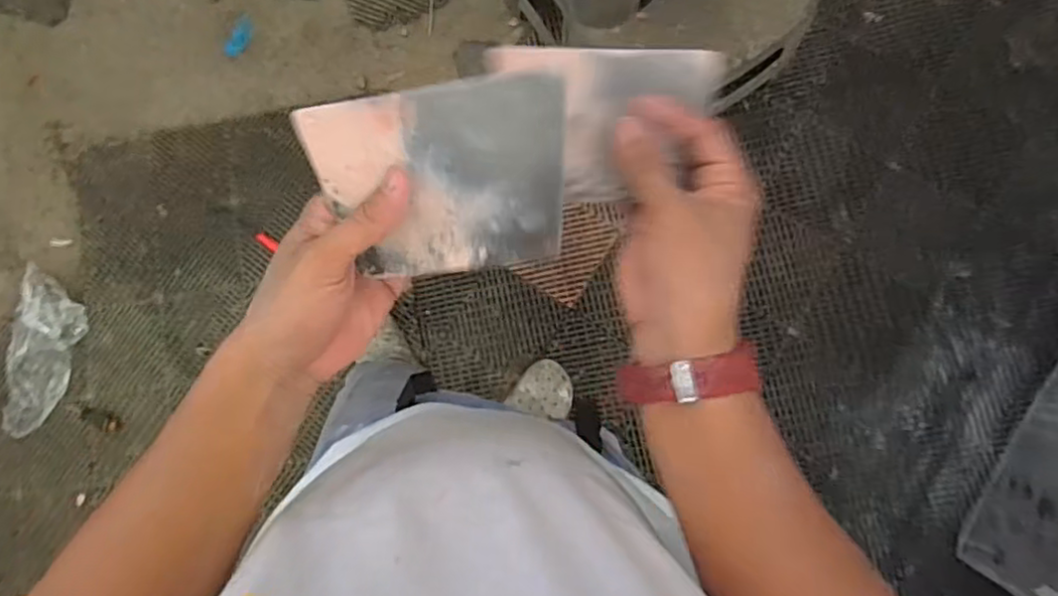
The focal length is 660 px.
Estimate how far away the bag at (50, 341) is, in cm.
161.7
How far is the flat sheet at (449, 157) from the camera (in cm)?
35.7
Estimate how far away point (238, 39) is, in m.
1.61
